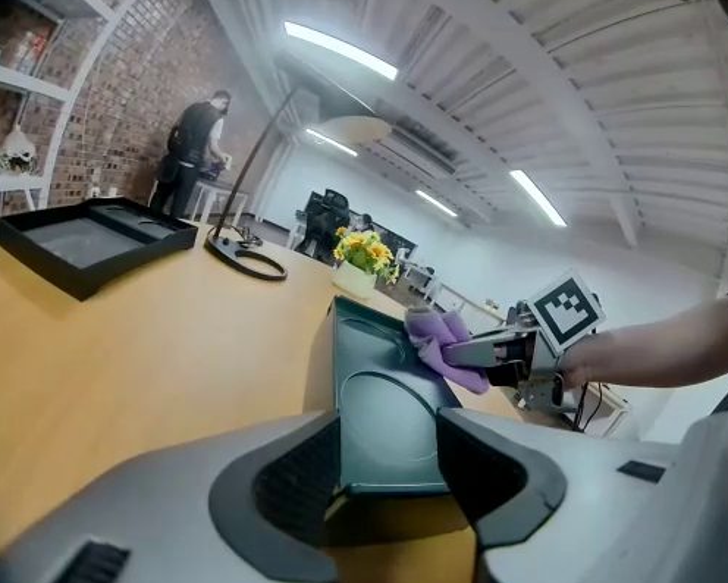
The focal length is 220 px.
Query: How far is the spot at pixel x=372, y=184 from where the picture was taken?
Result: About 484.2 cm
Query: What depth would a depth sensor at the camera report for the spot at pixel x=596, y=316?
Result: About 14.6 cm
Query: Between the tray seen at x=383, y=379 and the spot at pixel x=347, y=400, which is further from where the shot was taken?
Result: The tray seen at x=383, y=379
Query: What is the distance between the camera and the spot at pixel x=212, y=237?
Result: About 47.6 cm
